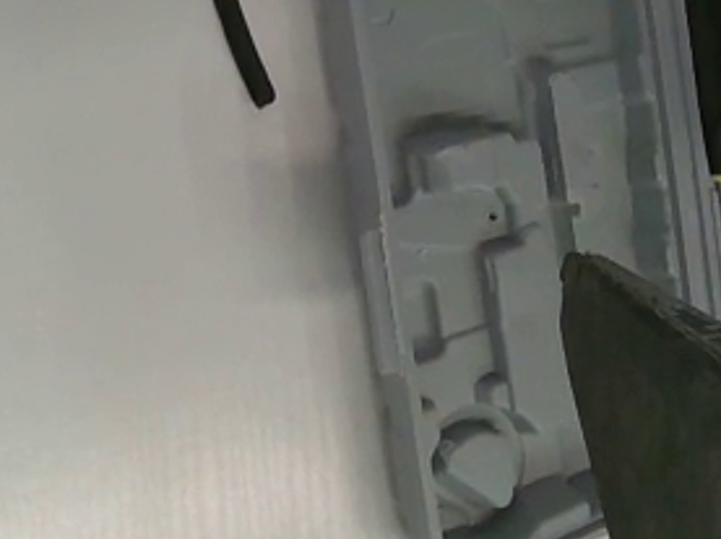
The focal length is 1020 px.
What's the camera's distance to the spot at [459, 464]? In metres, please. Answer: About 0.332 metres.
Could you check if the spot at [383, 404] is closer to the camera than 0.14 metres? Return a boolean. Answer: False
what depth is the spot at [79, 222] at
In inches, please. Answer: About 10.7 inches.
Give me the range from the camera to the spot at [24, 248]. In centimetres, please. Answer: About 26.6 centimetres.
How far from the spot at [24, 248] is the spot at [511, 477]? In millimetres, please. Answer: About 171 millimetres.
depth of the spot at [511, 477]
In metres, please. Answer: About 0.339 metres.
